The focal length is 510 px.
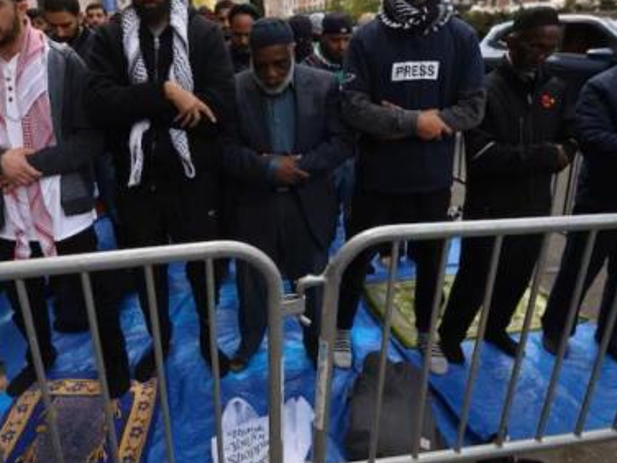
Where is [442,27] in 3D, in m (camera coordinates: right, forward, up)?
(0.66, 2.56, 1.02)

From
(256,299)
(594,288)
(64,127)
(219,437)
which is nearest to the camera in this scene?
(219,437)

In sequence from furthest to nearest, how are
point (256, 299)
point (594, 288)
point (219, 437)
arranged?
point (594, 288), point (256, 299), point (219, 437)

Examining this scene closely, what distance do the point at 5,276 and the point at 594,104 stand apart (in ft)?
9.49

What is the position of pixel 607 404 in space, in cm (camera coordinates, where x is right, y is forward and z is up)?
(158, 291, -91)

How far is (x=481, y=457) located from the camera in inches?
84.7

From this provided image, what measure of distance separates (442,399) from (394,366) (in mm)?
365

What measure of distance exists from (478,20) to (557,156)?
89.9 ft

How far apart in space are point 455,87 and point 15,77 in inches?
84.9

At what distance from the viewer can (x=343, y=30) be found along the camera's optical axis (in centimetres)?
425

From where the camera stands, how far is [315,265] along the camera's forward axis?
9.67 feet

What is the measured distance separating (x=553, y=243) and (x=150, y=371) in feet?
12.1

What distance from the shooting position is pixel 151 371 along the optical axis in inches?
118

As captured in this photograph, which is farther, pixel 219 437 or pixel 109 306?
pixel 109 306

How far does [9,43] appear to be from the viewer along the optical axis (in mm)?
2247

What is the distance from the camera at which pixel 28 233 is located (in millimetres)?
2451

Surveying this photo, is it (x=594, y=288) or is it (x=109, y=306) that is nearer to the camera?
(x=109, y=306)

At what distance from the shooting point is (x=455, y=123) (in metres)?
2.56

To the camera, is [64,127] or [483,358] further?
[483,358]

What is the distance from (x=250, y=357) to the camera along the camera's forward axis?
122 inches

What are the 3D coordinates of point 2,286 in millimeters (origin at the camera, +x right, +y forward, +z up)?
(-2341, 3753, -419)

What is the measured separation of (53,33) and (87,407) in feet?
10.9

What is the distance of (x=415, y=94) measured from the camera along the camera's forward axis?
2.60 metres
